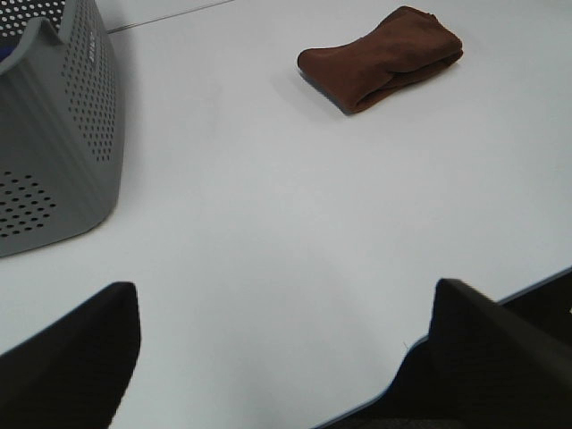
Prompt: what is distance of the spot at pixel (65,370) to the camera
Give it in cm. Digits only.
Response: 8.3

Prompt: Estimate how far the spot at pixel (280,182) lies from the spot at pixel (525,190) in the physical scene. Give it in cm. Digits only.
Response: 24.4

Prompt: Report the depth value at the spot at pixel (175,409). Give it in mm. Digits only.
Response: 335

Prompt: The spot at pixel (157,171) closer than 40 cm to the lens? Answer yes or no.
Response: no

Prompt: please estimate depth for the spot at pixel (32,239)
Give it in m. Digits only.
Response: 0.412

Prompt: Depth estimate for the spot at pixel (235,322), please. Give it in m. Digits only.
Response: 0.374

